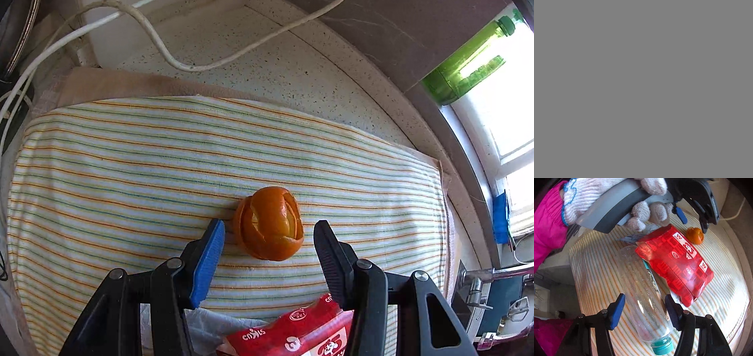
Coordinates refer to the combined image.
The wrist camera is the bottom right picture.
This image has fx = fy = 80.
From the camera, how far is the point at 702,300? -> Estimated at 132 mm.
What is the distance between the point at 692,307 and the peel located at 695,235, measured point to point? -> Just about 166 mm.
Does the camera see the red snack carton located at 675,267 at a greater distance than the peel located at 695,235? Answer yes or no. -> no
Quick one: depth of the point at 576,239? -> Roughly 262 mm.
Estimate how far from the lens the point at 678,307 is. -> Somewhere near 83 mm.
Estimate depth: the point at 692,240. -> Roughly 183 mm.
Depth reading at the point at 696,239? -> 172 mm.
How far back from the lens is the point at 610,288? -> Estimated at 162 mm.
